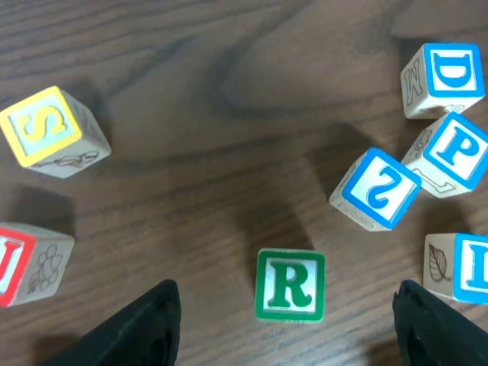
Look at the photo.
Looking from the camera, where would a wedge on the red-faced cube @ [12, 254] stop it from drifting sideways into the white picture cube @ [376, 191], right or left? right
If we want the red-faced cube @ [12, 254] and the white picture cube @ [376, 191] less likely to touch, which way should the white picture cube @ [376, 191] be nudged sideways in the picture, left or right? right
